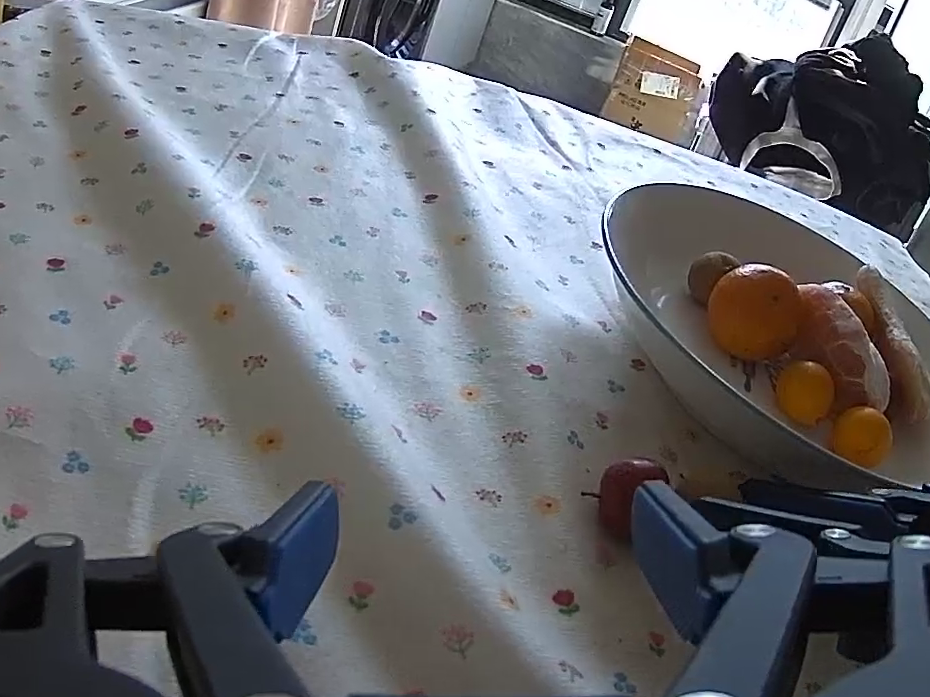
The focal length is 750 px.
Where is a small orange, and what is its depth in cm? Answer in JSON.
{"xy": [755, 308], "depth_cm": 30.0}
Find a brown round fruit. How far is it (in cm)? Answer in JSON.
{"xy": [710, 268], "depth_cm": 33.2}
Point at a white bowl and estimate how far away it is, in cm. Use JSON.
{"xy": [655, 227], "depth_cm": 34.1}
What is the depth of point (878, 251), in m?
0.54
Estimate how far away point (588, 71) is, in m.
2.75
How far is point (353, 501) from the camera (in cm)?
19.0
